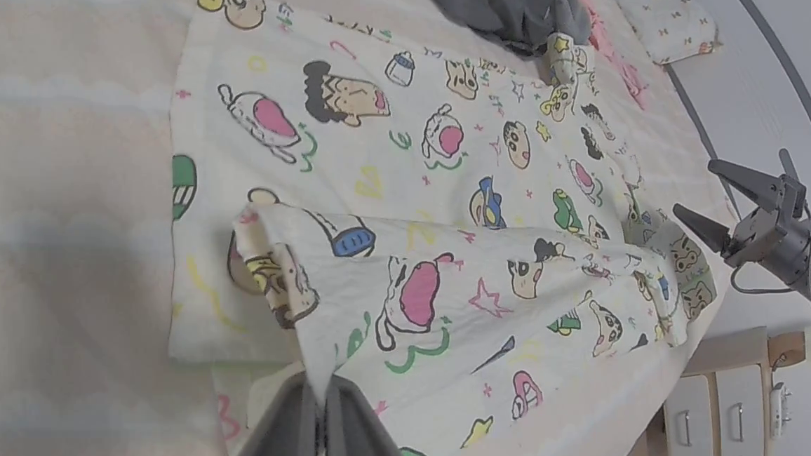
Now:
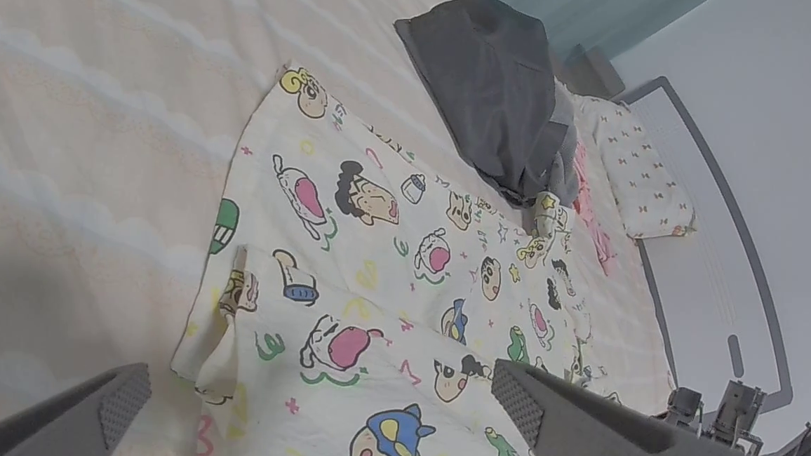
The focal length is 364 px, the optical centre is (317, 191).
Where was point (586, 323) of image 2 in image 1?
[633, 165]
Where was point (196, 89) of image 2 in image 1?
[111, 48]
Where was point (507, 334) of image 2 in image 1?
[550, 201]
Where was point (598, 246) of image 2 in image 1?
[627, 80]
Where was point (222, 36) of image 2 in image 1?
out of view
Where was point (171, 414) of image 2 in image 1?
[185, 404]
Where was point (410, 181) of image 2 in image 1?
[394, 62]
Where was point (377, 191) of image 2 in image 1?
[356, 86]
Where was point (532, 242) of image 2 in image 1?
[554, 92]
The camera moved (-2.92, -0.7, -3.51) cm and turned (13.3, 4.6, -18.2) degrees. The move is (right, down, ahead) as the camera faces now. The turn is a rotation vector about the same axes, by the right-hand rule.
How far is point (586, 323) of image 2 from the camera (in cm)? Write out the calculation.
Match in image 1: (633, 165)
Lens distortion: too large to triangulate
Estimated depth ≈ 44.4 cm
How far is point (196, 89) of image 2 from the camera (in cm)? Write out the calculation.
Match in image 1: (111, 48)
Lens distortion: too large to triangulate
Estimated depth ≈ 22.9 cm
